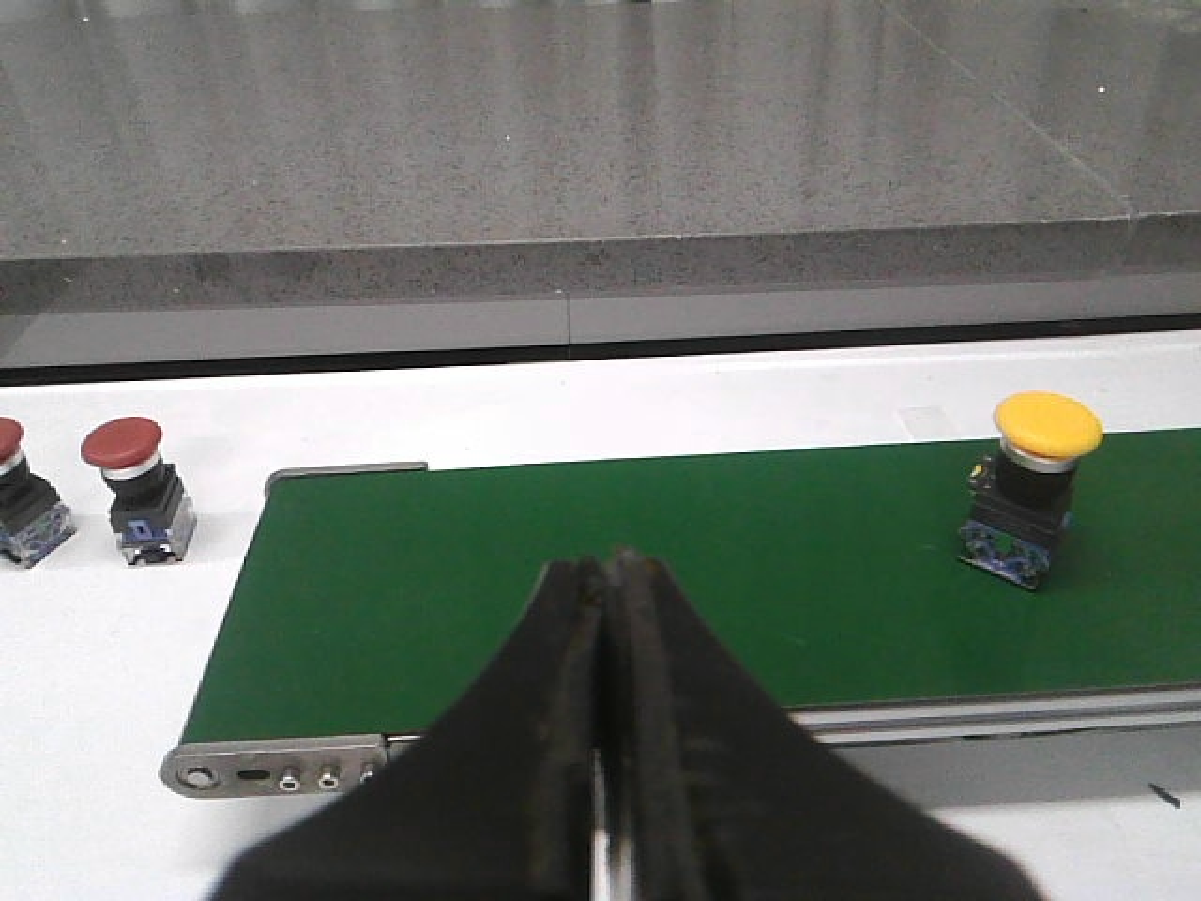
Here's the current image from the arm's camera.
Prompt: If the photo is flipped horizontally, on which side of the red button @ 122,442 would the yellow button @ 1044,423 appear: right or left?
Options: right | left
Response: left

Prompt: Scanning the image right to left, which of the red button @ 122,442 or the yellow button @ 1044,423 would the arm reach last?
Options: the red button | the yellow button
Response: the red button

